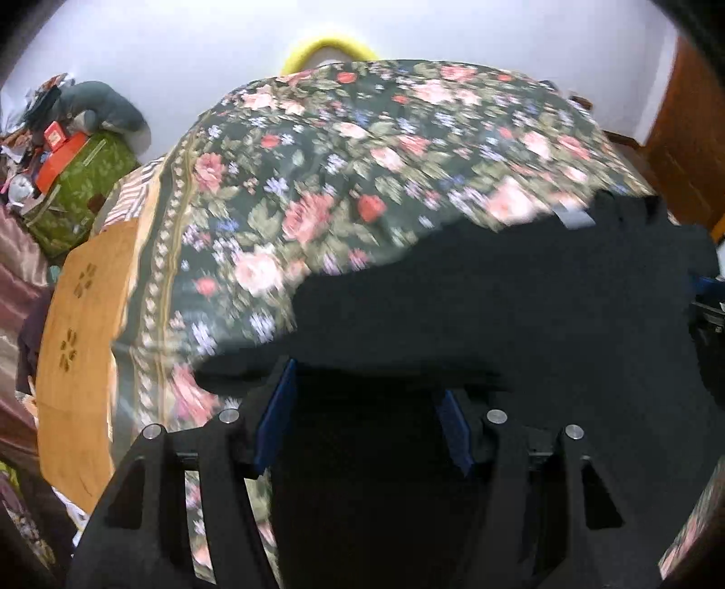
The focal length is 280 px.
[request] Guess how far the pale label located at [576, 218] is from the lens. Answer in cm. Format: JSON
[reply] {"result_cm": 16.3}
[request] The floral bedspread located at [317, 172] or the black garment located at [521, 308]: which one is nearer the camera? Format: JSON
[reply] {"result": "black garment"}
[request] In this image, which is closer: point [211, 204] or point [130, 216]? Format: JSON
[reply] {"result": "point [211, 204]"}
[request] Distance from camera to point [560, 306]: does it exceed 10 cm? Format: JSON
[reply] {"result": true}
